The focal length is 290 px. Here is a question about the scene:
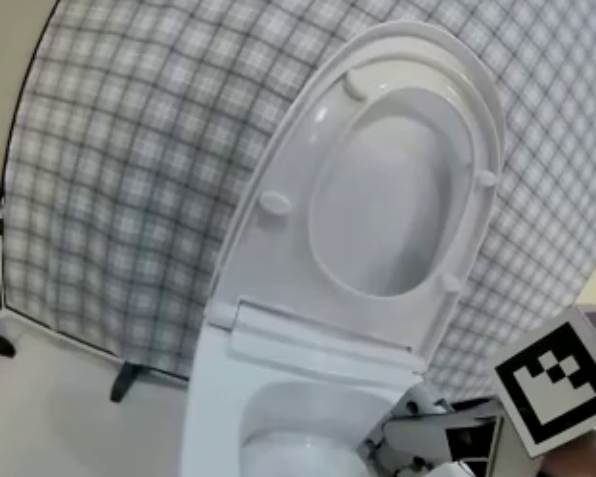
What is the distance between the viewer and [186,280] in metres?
0.721

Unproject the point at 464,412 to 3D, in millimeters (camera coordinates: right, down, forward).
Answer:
(108, 115, 147)

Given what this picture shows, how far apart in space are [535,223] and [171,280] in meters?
1.033

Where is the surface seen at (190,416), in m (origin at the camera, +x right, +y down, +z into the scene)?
(-0.112, 0.158, 0.249)

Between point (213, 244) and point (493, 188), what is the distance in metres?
0.582

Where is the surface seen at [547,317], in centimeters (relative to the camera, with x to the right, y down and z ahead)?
(96.9, 26.0, 83.3)

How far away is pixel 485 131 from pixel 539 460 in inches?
18.68

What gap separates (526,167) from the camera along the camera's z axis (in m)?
0.667

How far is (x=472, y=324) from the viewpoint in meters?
0.804

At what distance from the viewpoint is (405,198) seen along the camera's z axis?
1.548 feet

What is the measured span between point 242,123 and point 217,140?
0.061 meters

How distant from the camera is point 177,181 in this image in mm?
671

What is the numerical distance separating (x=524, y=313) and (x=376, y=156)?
0.863 metres

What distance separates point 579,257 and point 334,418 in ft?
3.605

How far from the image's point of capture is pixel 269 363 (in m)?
0.360

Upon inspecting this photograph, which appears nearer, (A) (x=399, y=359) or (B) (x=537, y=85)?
(A) (x=399, y=359)

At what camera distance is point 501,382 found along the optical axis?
0.116m

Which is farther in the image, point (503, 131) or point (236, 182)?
point (236, 182)

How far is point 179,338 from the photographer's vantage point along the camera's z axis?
2.458 ft

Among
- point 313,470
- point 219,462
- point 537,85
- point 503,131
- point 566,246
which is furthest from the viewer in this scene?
point 566,246

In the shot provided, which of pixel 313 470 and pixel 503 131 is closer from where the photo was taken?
pixel 313 470

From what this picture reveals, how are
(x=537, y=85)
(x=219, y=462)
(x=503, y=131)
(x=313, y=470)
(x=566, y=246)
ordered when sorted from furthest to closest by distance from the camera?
1. (x=566, y=246)
2. (x=537, y=85)
3. (x=503, y=131)
4. (x=313, y=470)
5. (x=219, y=462)

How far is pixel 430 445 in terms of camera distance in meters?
0.152
